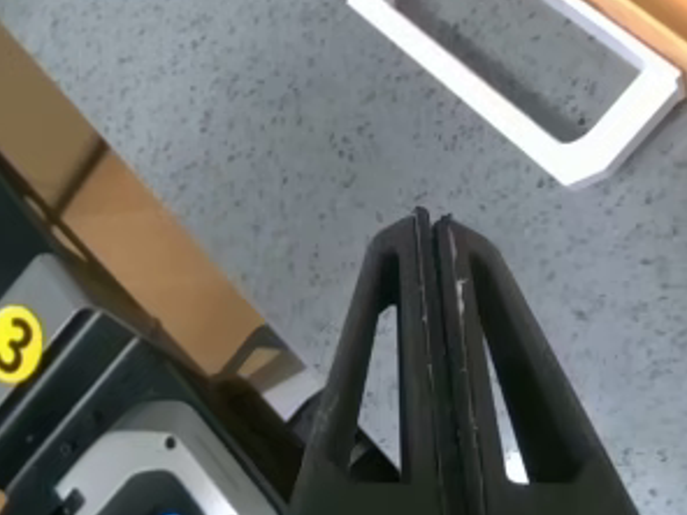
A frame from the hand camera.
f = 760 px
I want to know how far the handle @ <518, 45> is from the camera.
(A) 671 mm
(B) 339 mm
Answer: B
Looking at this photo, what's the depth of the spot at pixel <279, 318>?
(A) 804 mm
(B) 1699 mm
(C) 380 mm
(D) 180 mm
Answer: C
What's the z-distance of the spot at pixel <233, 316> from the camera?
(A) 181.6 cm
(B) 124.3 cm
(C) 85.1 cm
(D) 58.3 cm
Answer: B
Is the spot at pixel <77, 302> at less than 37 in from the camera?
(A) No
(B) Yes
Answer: B
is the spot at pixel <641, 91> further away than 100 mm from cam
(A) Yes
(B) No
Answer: A
